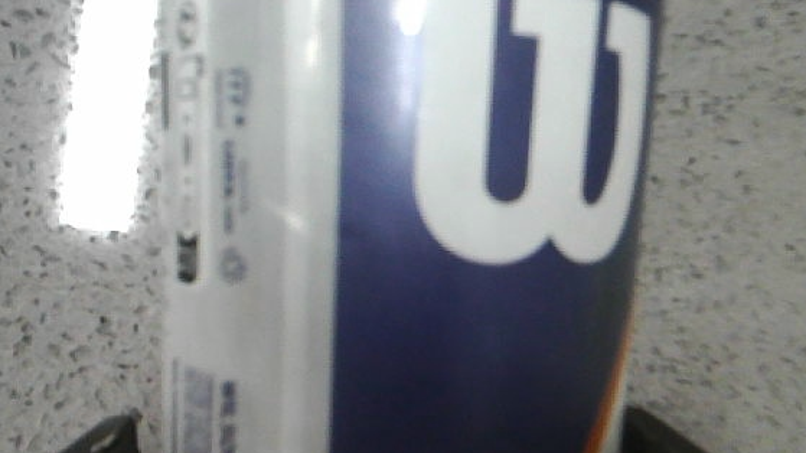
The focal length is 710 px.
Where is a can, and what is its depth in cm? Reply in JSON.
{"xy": [404, 123], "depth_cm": 7.3}
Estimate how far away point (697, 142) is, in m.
0.162
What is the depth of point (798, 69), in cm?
16.3
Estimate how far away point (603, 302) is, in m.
0.085
